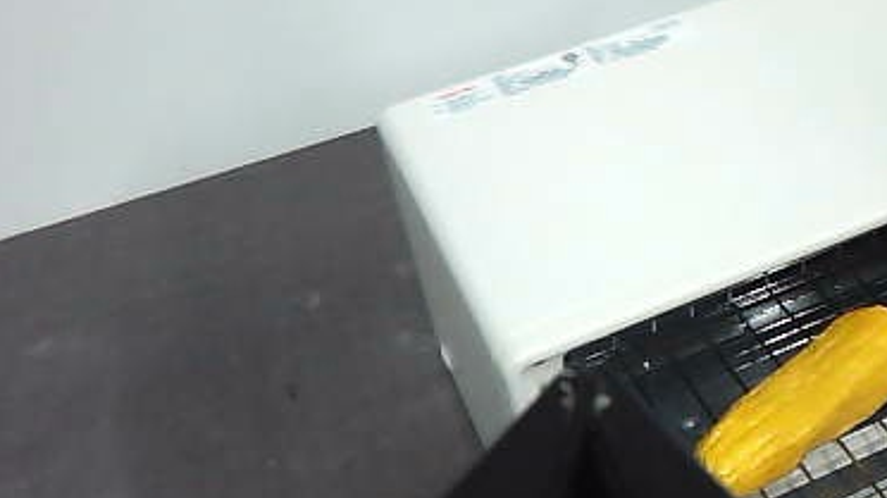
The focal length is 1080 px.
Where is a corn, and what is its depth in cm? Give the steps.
Position in the image: (811, 394)
Opposite edges: (783, 365), (840, 435)
Size in the image = √((840 - 783)² + (435 - 365)²) = 90 px
Physical size ≈ 4.0 cm
Distance from the camera = focal length · physical size / size in the image = 1080 · 4.0 / 90 = 48.0 cm
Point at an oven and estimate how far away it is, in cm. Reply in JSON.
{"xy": [759, 122], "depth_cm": 50.1}
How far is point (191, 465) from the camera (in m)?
0.652
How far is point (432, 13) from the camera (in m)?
0.872
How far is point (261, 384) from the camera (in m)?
0.696
